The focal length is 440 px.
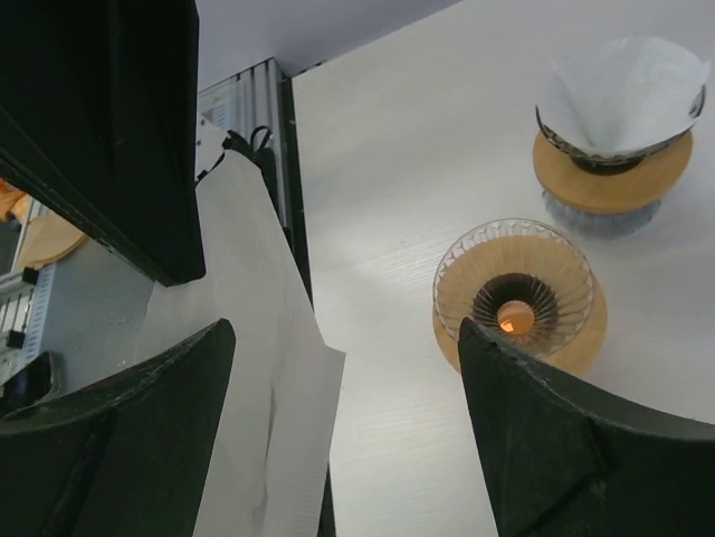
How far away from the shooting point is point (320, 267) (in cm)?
56.6

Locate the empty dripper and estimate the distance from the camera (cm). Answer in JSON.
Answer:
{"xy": [516, 293], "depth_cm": 32.7}

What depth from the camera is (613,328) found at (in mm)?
411

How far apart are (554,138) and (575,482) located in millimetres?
310

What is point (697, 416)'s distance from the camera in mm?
363

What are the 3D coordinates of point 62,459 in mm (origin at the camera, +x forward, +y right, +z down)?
(61, -42, 26)

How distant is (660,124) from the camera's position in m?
0.313

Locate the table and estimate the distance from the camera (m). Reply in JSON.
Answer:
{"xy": [447, 123], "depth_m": 0.578}

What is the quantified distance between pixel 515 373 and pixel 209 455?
3.45 inches

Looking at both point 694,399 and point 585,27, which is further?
point 585,27

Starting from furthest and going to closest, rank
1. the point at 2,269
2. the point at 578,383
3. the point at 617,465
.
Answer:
the point at 2,269
the point at 578,383
the point at 617,465

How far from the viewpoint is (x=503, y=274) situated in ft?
1.072

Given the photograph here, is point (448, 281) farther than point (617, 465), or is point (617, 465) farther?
point (448, 281)

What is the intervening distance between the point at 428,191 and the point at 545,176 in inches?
7.18

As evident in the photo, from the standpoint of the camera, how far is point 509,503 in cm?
10.3

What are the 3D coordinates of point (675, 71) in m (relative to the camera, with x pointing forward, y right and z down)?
(0.308, 0.226, -0.143)

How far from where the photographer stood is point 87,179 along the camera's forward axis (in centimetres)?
10.3

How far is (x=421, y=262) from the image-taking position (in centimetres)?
51.4

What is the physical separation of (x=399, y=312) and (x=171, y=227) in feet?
1.293
